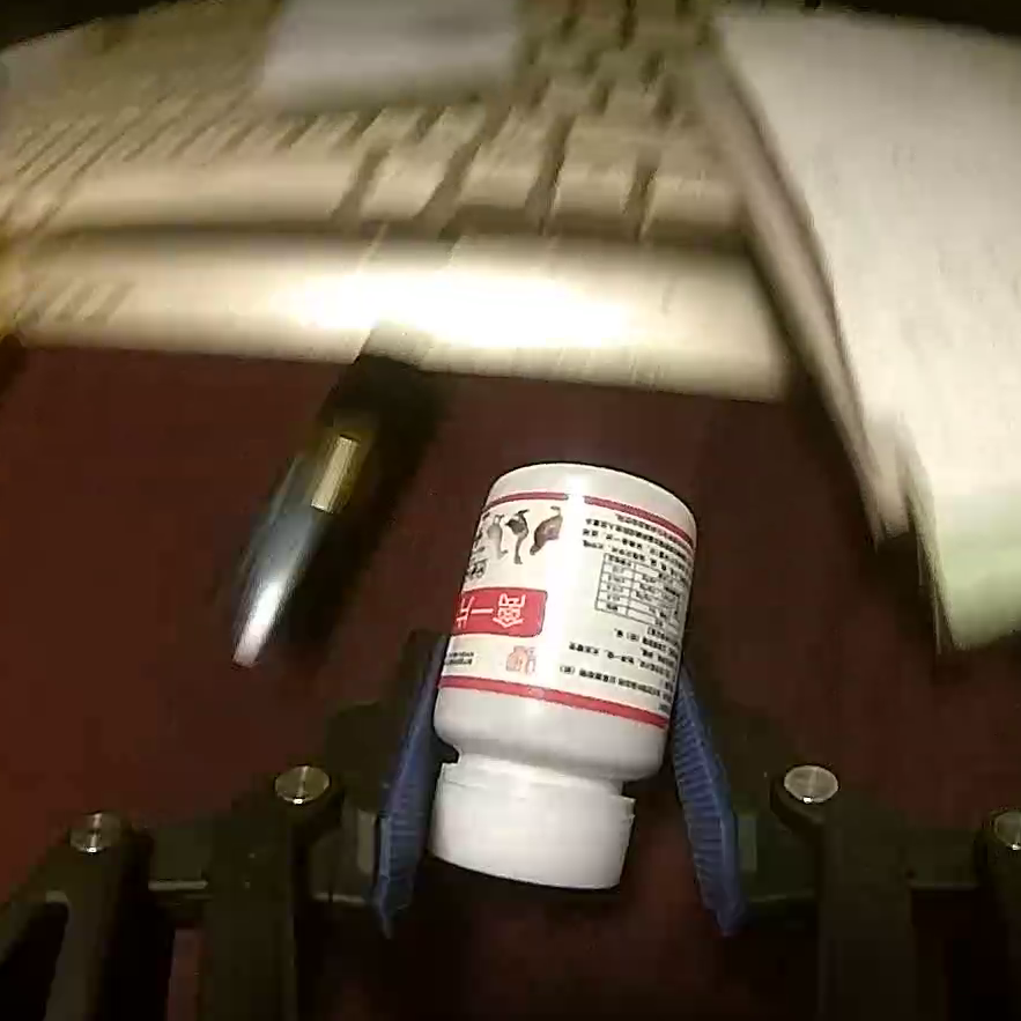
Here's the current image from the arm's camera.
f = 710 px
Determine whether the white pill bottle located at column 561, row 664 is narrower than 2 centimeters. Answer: no
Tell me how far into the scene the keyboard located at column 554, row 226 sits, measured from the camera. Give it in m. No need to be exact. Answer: about 0.18 meters
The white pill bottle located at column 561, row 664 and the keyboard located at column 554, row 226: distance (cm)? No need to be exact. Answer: about 12 centimeters
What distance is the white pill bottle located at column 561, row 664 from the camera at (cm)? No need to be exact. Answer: about 9 centimeters
